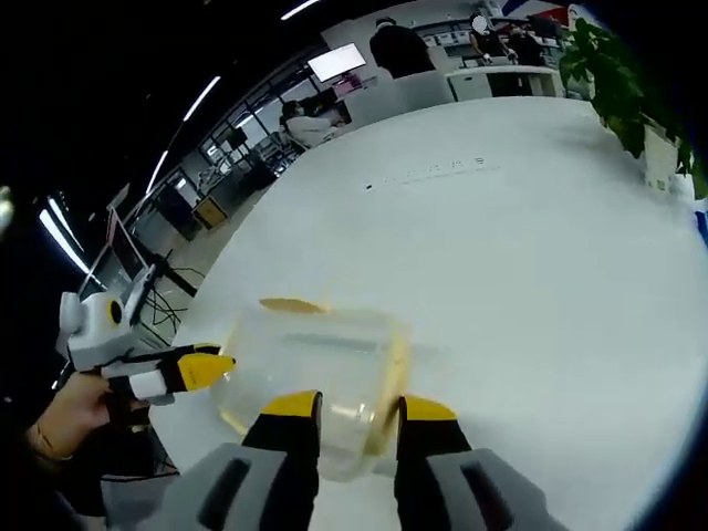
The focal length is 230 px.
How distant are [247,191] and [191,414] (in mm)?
5064

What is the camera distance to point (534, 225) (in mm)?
196

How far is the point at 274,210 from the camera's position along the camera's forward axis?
0.594 metres

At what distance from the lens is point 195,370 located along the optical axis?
146mm

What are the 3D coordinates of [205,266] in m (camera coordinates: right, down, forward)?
(-2.239, -0.260, 2.942)

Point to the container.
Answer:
(321, 354)

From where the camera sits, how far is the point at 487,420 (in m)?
0.125

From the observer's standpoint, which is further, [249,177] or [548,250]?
[249,177]

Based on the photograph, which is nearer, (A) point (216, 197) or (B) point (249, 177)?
(A) point (216, 197)

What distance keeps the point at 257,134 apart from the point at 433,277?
592.7 centimetres

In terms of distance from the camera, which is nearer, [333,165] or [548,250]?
[548,250]

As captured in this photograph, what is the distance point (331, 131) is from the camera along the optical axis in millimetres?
1873

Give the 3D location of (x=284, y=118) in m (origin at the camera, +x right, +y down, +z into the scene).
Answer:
(-0.715, -1.664, 1.841)

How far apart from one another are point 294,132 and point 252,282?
6.891 ft

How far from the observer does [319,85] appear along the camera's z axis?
3.619 metres

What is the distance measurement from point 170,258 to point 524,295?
654.0 cm

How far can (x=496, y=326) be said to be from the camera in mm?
164

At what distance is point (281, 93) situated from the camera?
146.34 inches
